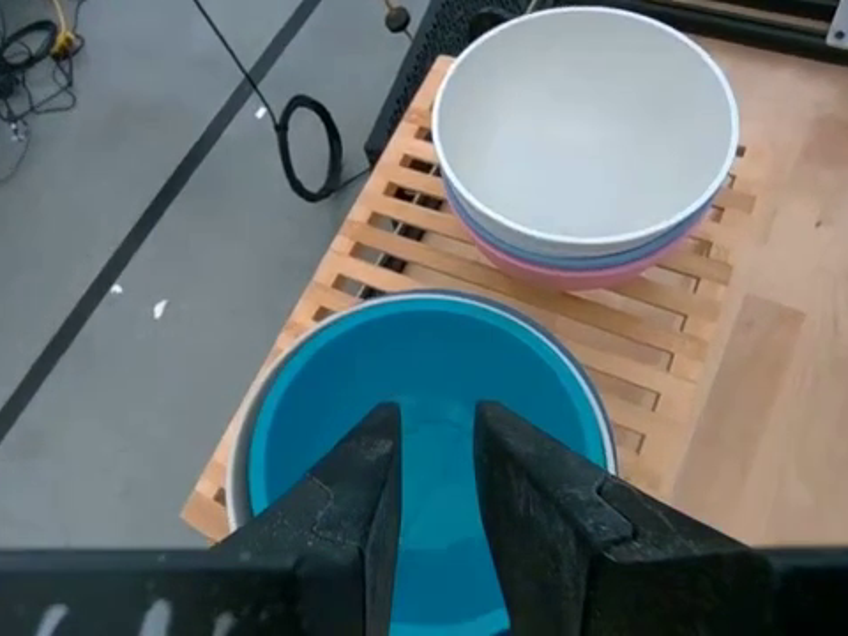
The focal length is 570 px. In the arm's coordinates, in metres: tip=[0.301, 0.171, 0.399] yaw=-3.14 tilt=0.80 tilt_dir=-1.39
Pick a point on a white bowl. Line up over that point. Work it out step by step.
White bowl: pixel (589, 121)
Going straight down, the gripper lands at: (501, 552)
Offset right in the picture ≈ 0.070 m
Offset up in the picture ≈ 0.207 m
Picture right, in the arm's axes = (cos(yaw), sin(yaw)) = (cos(-3.14), sin(-3.14)) = (-1.000, -0.002)
Picture up, in the arm's axes = (-sin(yaw), cos(yaw)) = (0.002, -1.000)
Move = offset right * picture right + offset up * picture up = 0.070 * (-1.000, -0.002) + 0.207 * (0.002, -1.000) = (-0.070, -0.207) m
Target = tip + move = (0.301, 0.171) + (-0.070, -0.207) = (0.231, -0.036) m
Distance to move = sqrt((-0.070)^2 + (-0.207)^2) = 0.219 m
Lined up already (within 0.02 m)? 0.219 >= 0.02, so no
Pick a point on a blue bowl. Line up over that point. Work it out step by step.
Blue bowl: pixel (431, 350)
Going straight down, the gripper lands at: (501, 552)
Offset right in the picture ≈ -0.024 m
Offset up in the picture ≈ 0.085 m
Picture right, in the arm's axes = (cos(yaw), sin(yaw)) = (cos(-3.14), sin(-3.14)) = (-1.000, -0.002)
Picture up, in the arm's axes = (-sin(yaw), cos(yaw)) = (0.002, -1.000)
Move = offset right * picture right + offset up * picture up = -0.024 * (-1.000, -0.002) + 0.085 * (0.002, -1.000) = (0.024, -0.085) m
Target = tip + move = (0.301, 0.171) + (0.024, -0.085) = (0.325, 0.086) m
Distance to move = sqrt(0.024^2 + (-0.085)^2) = 0.088 m
Lined up already (within 0.02 m)? 0.088 >= 0.02, so no
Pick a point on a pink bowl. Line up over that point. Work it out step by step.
Pink bowl: pixel (550, 276)
Going straight down, the gripper lands at: (501, 552)
Offset right in the picture ≈ 0.040 m
Offset up in the picture ≈ 0.122 m
Picture right, in the arm's axes = (cos(yaw), sin(yaw)) = (cos(-3.14), sin(-3.14)) = (-1.000, -0.002)
Picture up, in the arm's axes = (-sin(yaw), cos(yaw)) = (0.002, -1.000)
Move = offset right * picture right + offset up * picture up = 0.040 * (-1.000, -0.002) + 0.122 * (0.002, -1.000) = (-0.040, -0.122) m
Target = tip + move = (0.301, 0.171) + (-0.040, -0.122) = (0.261, 0.049) m
Distance to move = sqrt((-0.040)^2 + (-0.122)^2) = 0.128 m
Lined up already (within 0.02 m)? 0.128 >= 0.02, so no
